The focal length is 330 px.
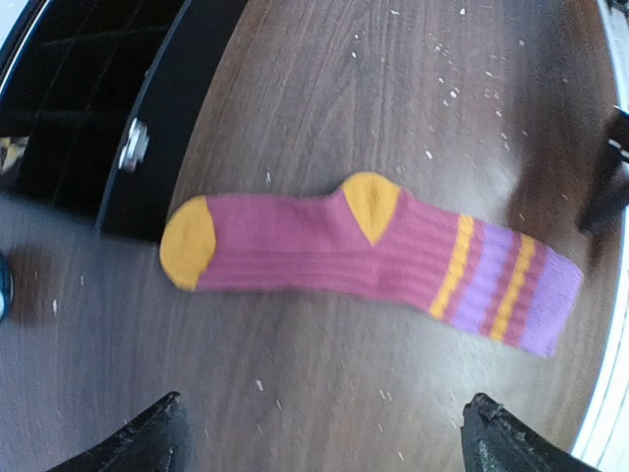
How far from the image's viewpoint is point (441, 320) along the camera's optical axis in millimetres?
228

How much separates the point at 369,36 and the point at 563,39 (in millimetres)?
212

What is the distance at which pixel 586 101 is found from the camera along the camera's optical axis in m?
0.228

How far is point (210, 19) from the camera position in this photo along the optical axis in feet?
0.739

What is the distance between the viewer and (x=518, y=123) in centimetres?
23.3

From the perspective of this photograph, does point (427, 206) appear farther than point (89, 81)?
No

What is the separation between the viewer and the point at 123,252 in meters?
0.258

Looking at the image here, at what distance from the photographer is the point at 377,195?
0.771 feet

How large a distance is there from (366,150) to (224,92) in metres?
0.135

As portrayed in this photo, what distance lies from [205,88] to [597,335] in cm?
40.7

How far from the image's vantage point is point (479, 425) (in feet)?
0.271

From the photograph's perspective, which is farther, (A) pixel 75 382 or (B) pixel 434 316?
(A) pixel 75 382

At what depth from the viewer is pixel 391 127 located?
0.799 ft

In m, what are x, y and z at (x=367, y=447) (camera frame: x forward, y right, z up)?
(0.225, 0.035, -0.158)

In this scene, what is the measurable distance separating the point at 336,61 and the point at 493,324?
0.248m

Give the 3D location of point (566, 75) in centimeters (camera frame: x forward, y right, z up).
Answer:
(23.2, 23.7, 16.6)

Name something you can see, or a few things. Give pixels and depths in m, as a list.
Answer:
- whole sock [365, 256]: 0.234 m
